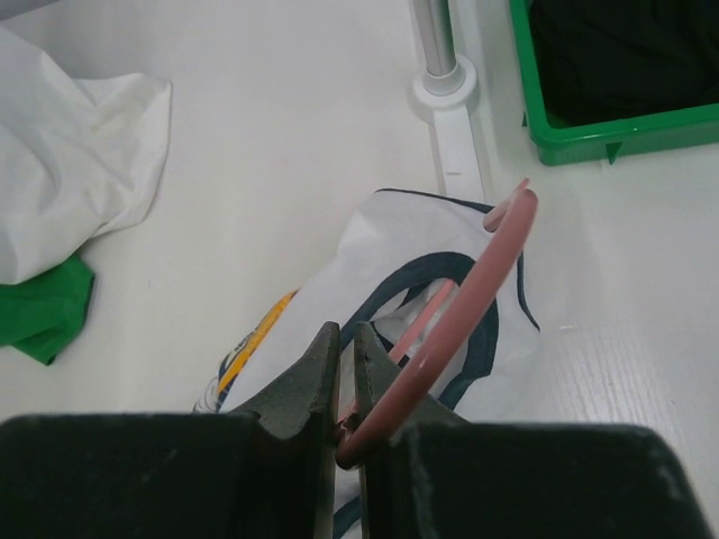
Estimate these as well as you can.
### Depth check: which is nearer the camera, point (365, 401) or point (636, 139)?
point (365, 401)

### Tell me the distance from the camera to point (118, 303). Use cm. Leave out the unit.
42.8

### So how far away from us is point (580, 311) in this picture (cm)? Leave out the unit.
32.4

### Find the distance between point (106, 346) and the camera. Use cm. Leave out the unit.
41.7

